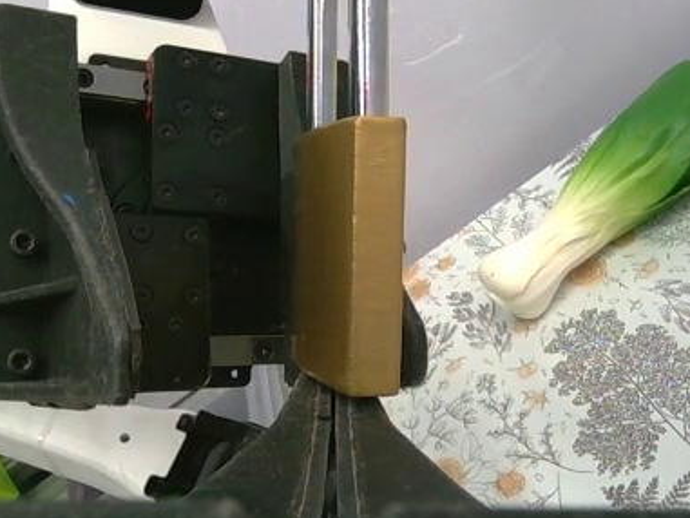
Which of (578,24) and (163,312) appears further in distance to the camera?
(578,24)

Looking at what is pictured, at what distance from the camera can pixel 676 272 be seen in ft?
1.662

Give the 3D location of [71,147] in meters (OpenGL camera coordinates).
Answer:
(-0.059, 0.024, -0.154)

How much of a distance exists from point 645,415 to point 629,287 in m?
0.114

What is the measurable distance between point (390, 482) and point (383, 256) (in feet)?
0.138

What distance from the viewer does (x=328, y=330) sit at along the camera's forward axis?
124 mm

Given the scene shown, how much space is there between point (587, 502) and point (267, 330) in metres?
0.296

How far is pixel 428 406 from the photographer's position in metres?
0.562

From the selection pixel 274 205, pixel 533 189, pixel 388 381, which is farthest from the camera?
pixel 533 189

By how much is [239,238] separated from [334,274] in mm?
97

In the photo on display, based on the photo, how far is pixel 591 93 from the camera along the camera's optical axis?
72.0 centimetres

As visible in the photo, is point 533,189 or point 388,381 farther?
point 533,189

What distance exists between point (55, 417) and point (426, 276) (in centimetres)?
36.6

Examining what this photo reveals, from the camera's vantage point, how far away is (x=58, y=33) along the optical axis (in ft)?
0.586

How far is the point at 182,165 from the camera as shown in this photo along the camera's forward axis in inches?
7.92

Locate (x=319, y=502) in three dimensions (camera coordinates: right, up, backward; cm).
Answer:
(-0.3, -2.8, -8.0)

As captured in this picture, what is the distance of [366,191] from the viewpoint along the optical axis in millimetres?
115

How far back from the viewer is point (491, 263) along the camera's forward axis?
1.801ft

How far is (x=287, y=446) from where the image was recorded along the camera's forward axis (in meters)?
0.098

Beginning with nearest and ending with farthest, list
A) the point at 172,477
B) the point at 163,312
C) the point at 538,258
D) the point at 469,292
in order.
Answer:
1. the point at 163,312
2. the point at 172,477
3. the point at 538,258
4. the point at 469,292

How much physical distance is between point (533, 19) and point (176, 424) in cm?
48.9

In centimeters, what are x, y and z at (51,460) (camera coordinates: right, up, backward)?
(-19.0, -13.1, -45.3)

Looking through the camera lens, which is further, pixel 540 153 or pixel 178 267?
pixel 540 153
